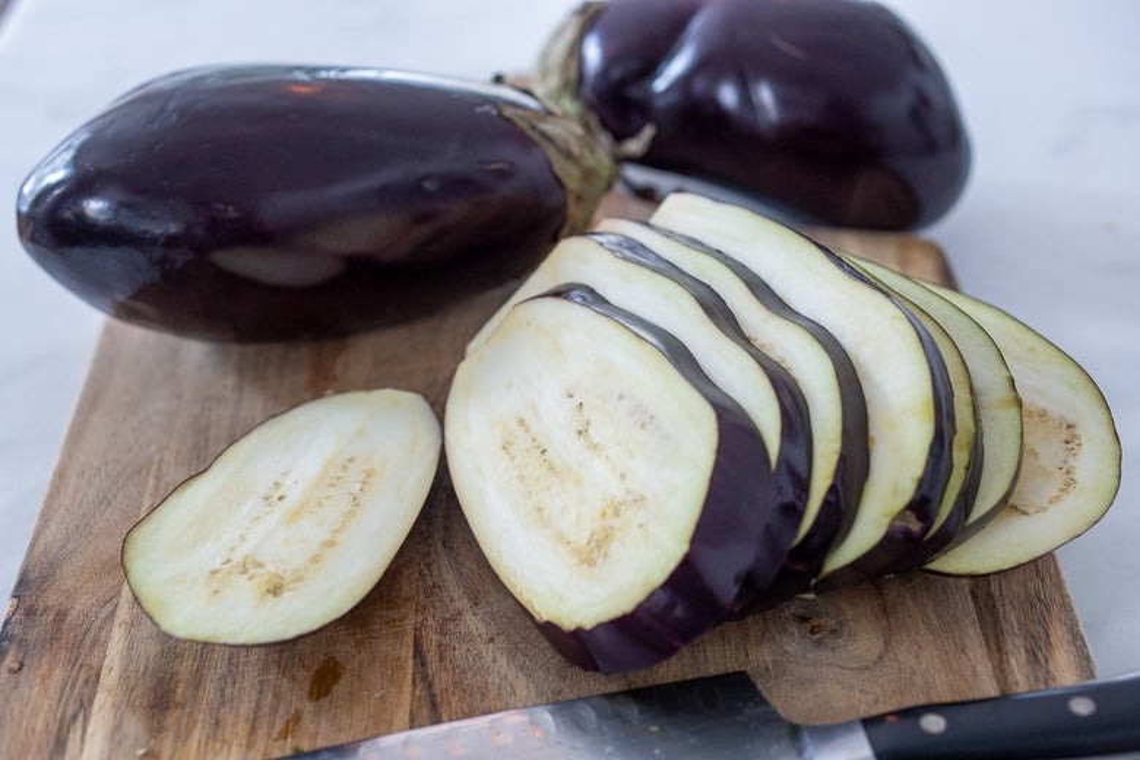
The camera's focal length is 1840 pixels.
Find the depth of the surface at <240, 119>.
[A] 563 millimeters
[B] 900 millimeters
[C] 1441 millimeters
[D] 352 millimeters
A
What depth does the camera see the stack of eggplant slices at?
[A] 640 millimeters
[B] 455 millimeters
B
The eggplant with green stem near <307, 198> and the eggplant slice near <608, 478>: distance?
[A] 806 millimeters
[B] 146 millimeters
[C] 258 millimeters
[D] 456 millimeters
B
Estimate how far from the lens the eggplant slice near <608, 478> is.
[A] 474 millimeters
[B] 941 millimeters
[C] 239 millimeters
[D] 1869 millimeters
A
